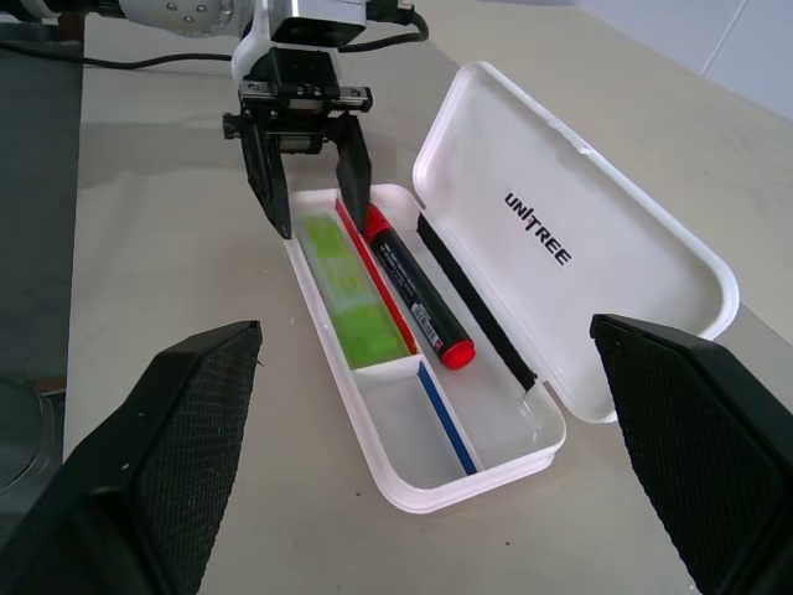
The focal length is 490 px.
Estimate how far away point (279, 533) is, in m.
0.18
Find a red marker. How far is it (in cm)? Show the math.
Position in the image: (441, 329)
Edges: (401, 296), (427, 278)
Span in pixels = sqrt((427 - 401)^2 + (296 - 278)^2) = 32 px
Physical span ≈ 1.7 cm
Distance from the camera = focal length * physical span / span in pixels = 490 * 1.7 / 32 = 26.0 cm
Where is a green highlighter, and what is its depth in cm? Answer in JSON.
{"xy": [367, 331], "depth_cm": 23.9}
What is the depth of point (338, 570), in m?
0.18
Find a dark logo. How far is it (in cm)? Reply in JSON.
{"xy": [535, 228], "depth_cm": 24.8}
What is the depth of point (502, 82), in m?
0.26
